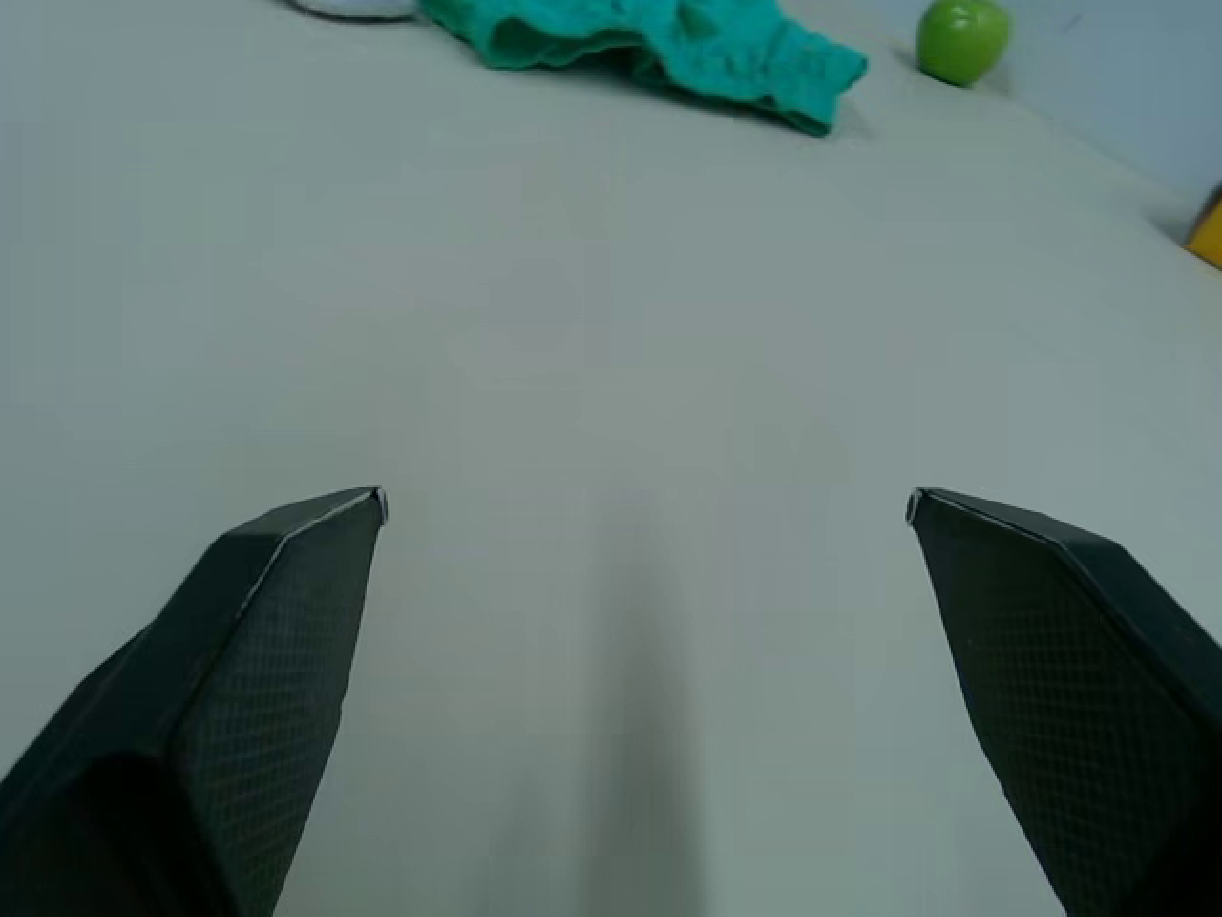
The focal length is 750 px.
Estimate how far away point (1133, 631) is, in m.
0.061
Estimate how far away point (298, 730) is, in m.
0.071
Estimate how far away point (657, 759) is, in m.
0.140
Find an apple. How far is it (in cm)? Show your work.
Position in the image: (965, 33)
Edges: (919, 42), (1007, 42)
Span in the image = 1007 - 919 = 88 px
True span: about 7.0 cm
Distance from the camera = focal length * true span / span in the image = 750 * 7.0 / 88 = 59.7 cm
